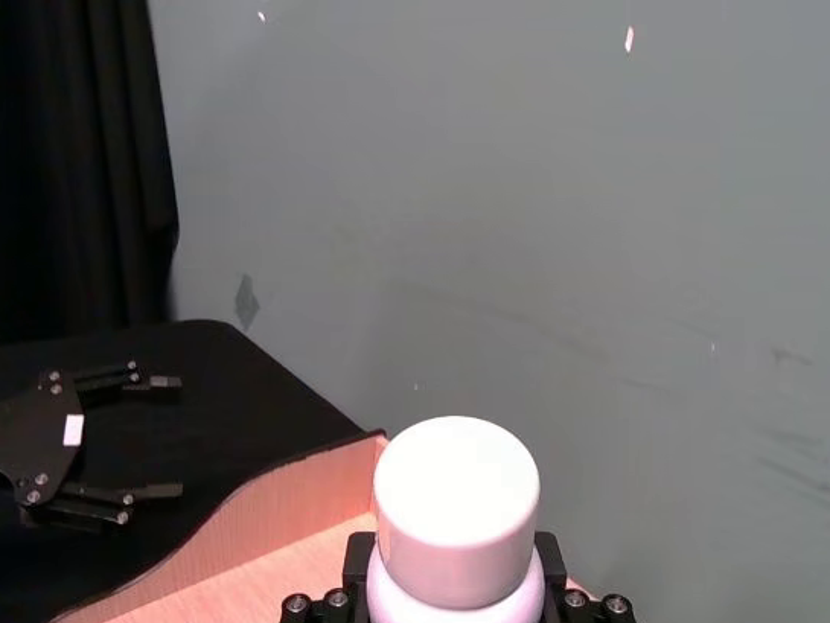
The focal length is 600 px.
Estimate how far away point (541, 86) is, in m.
0.38
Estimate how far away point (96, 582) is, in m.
0.40
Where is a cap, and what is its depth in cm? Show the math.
Location: (456, 480)
Opposite edges: (456, 416), (456, 608)
Span in the image = 608 − 416 = 192 px
Physical span ≈ 4.0 cm
Depth = focal length × physical span / span in the image = 600 × 4.0 / 192 = 12.5 cm
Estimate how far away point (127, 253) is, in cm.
88.2
